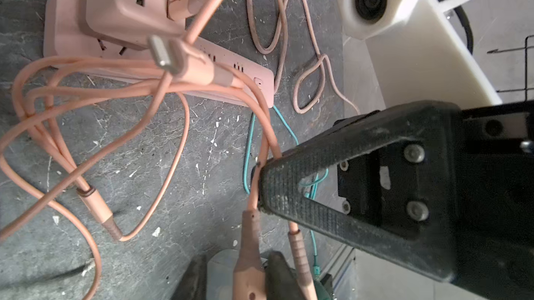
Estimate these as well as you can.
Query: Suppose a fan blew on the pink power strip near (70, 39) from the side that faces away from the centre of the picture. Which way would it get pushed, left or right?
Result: right
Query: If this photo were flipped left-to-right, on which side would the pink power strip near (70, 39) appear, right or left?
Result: right
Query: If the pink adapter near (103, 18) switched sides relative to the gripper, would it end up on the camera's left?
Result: no
